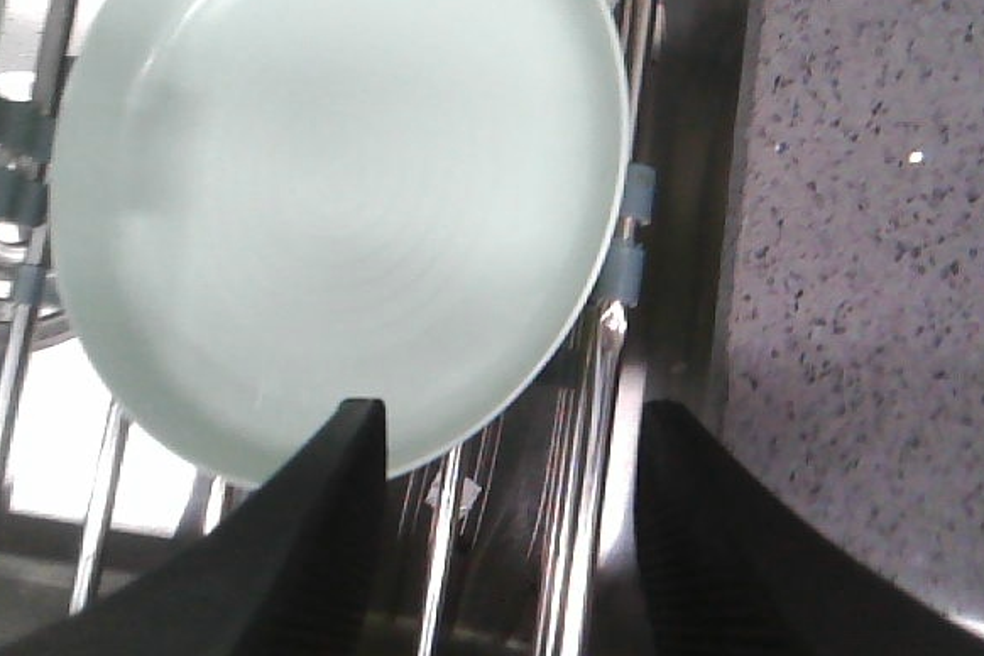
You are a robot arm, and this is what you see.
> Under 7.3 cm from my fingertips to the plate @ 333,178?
no
